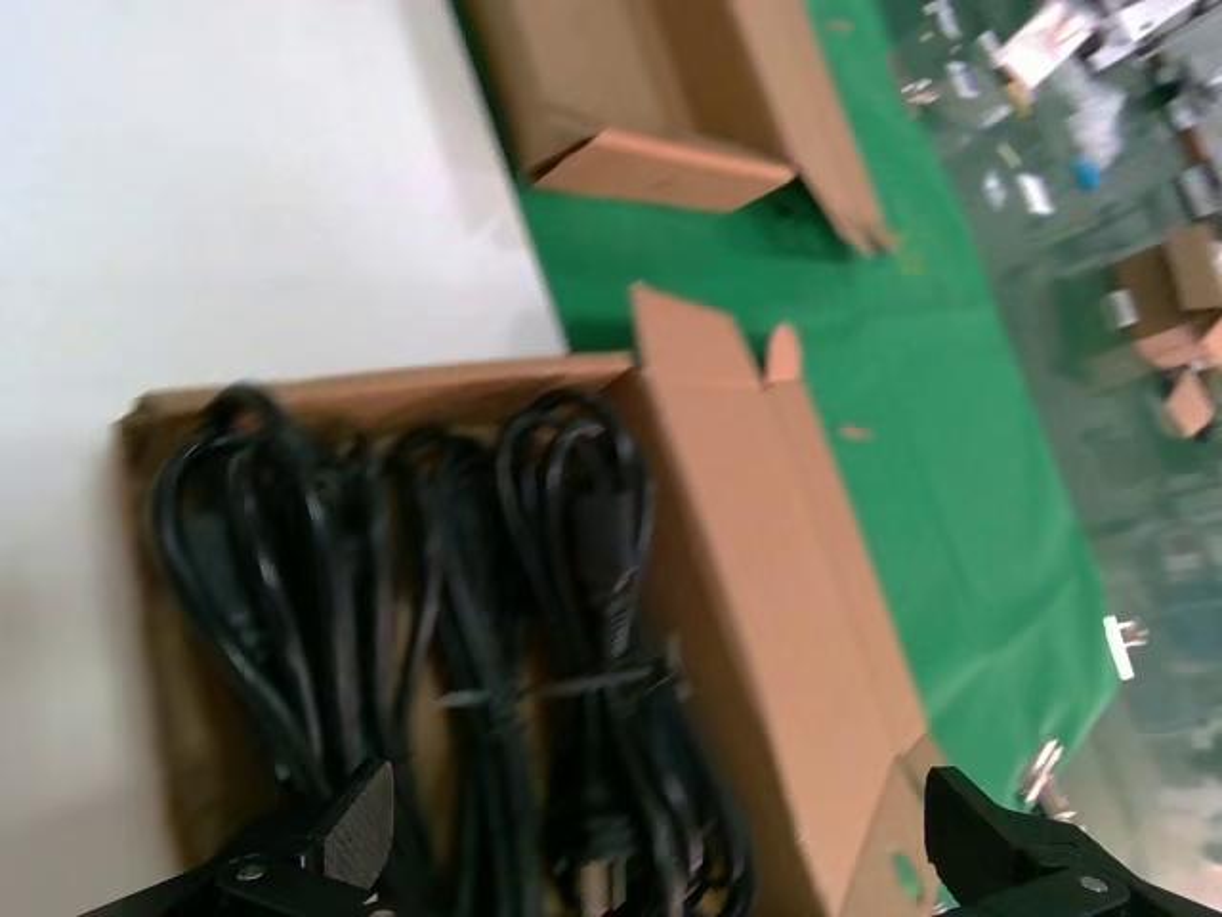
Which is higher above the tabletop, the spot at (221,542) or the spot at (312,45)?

It's the spot at (221,542).

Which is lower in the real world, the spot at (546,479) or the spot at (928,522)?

It's the spot at (928,522).

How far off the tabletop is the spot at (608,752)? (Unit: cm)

It's 4.6 centimeters up.

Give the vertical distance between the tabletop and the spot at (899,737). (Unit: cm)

Its height is 1.8 centimeters.

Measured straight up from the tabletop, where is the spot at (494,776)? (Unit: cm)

Its height is 2.8 centimeters.

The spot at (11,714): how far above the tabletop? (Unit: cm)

It's 0.0 centimeters up.

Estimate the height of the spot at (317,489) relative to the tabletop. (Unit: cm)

Its height is 5.6 centimeters.

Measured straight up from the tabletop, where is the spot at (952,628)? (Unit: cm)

It's 2.1 centimeters up.

